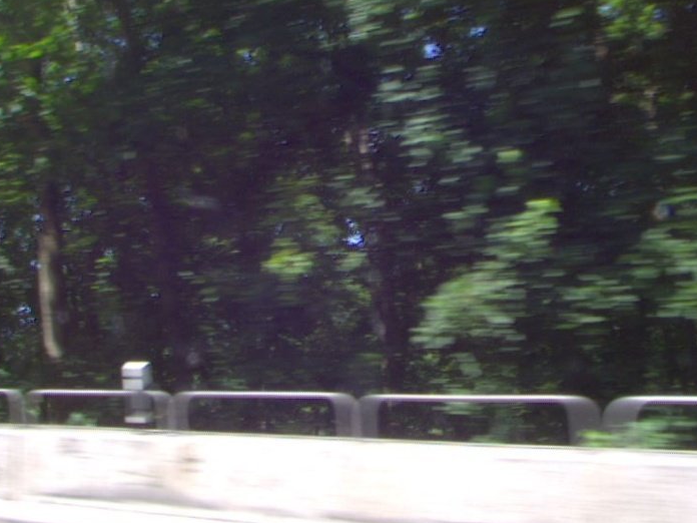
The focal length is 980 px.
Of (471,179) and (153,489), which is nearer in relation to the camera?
(153,489)

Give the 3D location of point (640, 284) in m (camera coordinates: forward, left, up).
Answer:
(11.15, -3.22, -0.26)

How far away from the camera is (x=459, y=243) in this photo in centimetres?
1243

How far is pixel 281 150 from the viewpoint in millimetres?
17207

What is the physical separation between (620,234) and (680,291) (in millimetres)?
916

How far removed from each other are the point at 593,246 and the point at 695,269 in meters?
1.24

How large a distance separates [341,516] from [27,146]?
451 inches

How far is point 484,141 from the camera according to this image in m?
13.0

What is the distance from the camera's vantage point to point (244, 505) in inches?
334

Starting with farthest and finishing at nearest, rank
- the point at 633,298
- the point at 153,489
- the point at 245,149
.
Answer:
the point at 245,149 → the point at 633,298 → the point at 153,489

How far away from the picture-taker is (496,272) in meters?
12.0

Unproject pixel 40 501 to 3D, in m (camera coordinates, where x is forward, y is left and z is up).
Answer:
(9.71, 3.16, -2.35)

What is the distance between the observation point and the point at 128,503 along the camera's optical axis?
29.9 ft

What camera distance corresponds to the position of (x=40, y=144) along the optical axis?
17.2 meters

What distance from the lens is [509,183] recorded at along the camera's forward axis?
12.2 m

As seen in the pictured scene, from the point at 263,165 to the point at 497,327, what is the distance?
5.69 meters

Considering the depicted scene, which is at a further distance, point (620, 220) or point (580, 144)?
point (620, 220)

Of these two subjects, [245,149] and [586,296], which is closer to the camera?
[586,296]

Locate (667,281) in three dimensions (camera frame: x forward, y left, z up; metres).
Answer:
(11.55, -3.64, -0.23)

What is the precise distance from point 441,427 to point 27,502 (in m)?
7.79

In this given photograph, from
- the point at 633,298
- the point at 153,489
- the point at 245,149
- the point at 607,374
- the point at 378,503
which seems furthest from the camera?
the point at 607,374

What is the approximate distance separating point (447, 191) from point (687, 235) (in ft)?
11.7

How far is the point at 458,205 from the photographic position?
40.9ft
